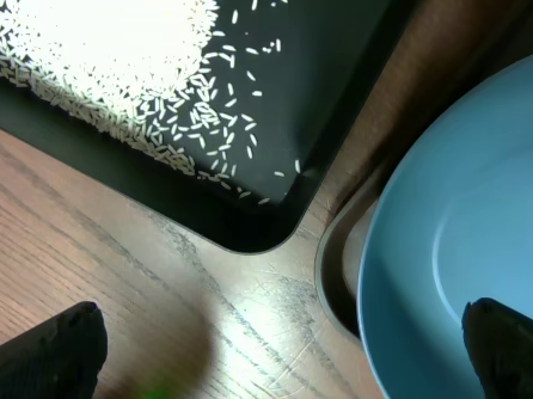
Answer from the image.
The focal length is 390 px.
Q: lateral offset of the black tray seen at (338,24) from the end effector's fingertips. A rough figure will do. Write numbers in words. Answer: Right: three centimetres
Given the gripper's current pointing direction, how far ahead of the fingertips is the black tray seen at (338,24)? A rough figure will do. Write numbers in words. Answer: Thirteen centimetres
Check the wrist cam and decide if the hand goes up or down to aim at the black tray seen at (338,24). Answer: Up
